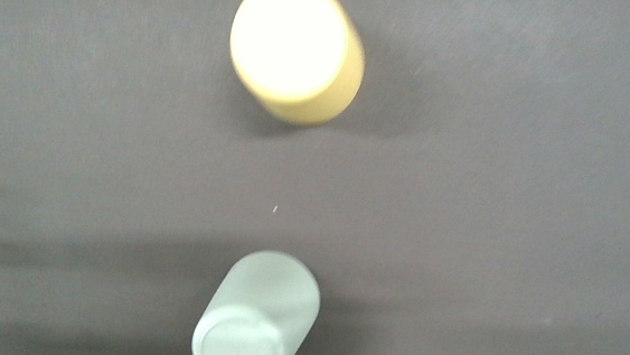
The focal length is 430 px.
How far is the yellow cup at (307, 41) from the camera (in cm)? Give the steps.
True span ≈ 6.2 cm
Edges: (248, 91), (344, 11)
Span in pixels = √((344 − 248)² + (91 − 11)²) = 125 px
Depth = focal length × true span ÷ span in pixels = 430 × 6.2 ÷ 125 = 21.3 cm
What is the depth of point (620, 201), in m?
0.301
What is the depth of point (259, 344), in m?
0.236
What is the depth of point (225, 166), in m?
0.312
